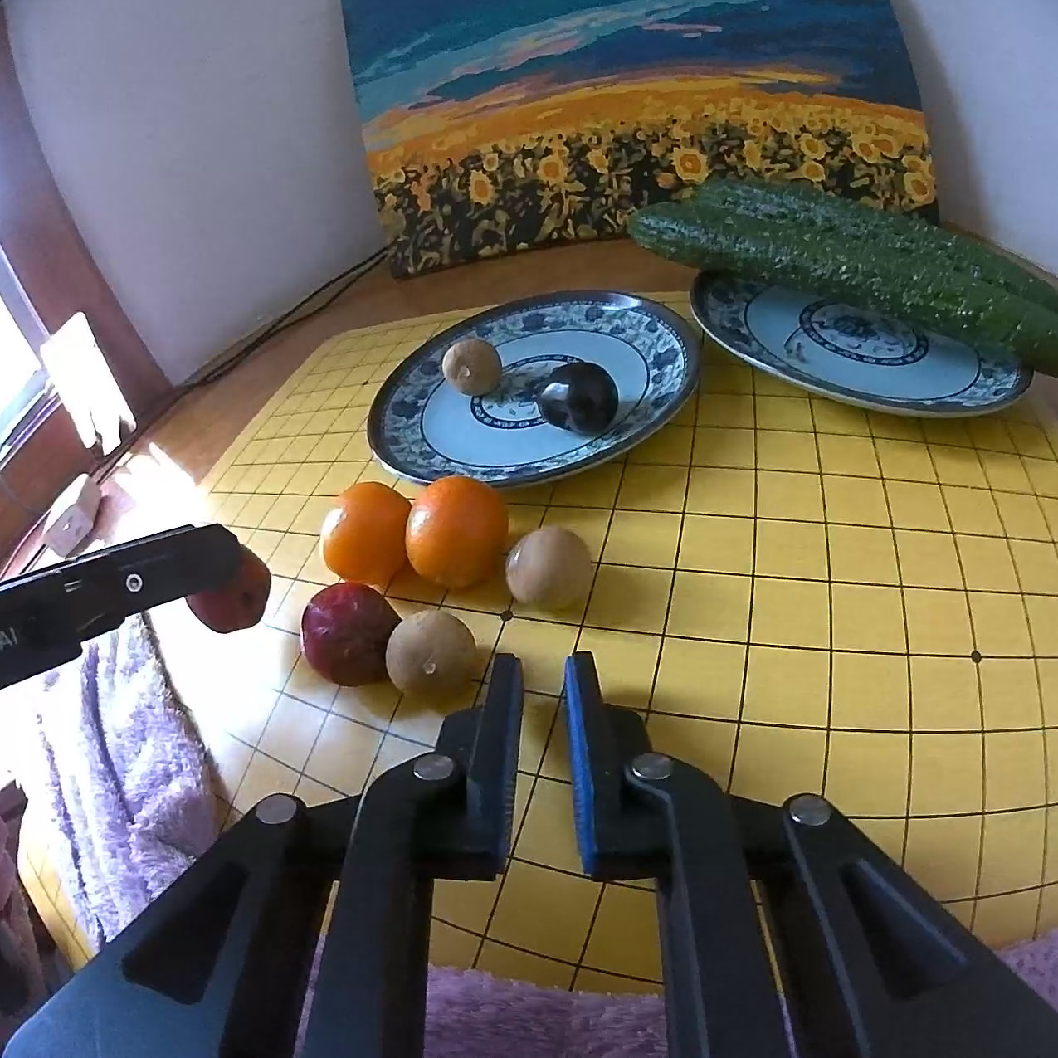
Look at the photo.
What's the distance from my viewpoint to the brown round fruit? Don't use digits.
thirteen centimetres

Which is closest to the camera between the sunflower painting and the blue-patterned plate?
the blue-patterned plate

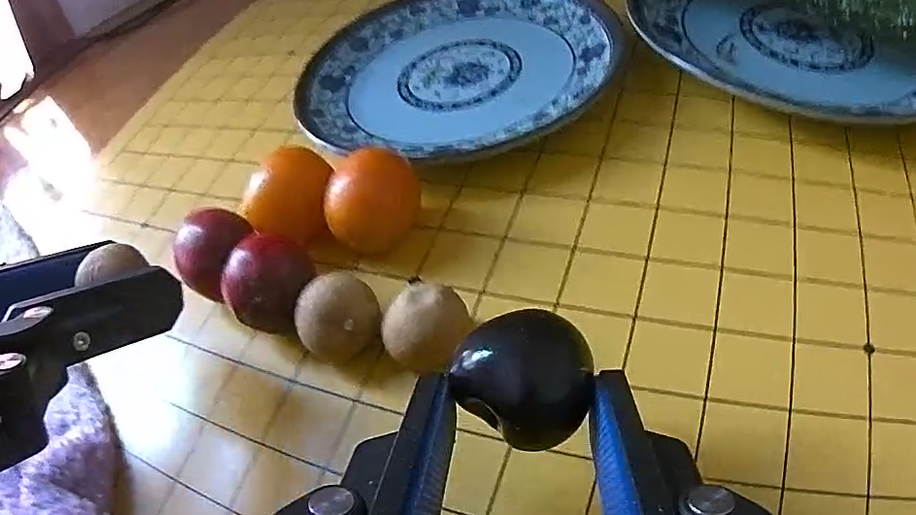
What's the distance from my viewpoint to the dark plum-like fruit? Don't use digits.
eleven centimetres

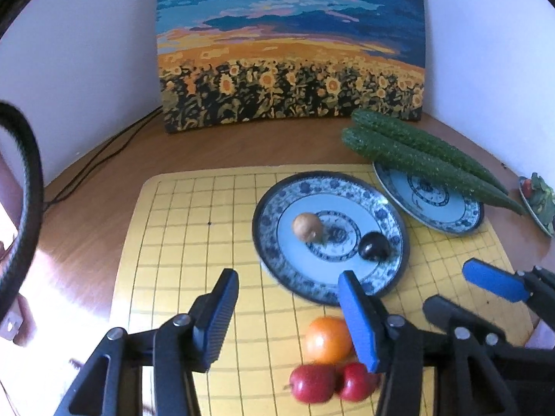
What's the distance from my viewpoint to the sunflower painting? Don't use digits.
twenty-nine centimetres

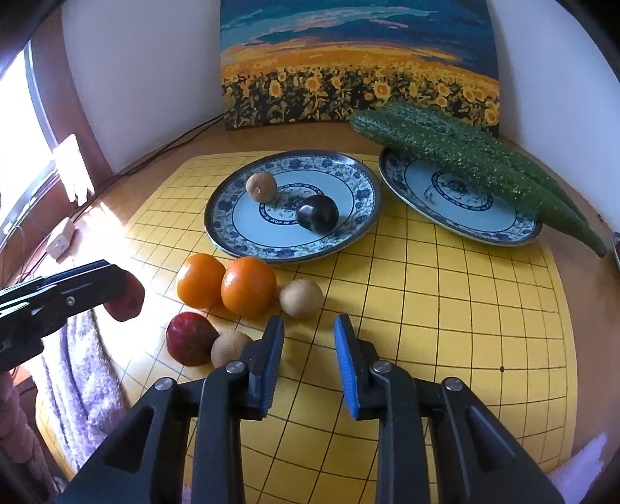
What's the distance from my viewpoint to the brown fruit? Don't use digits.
eighteen centimetres

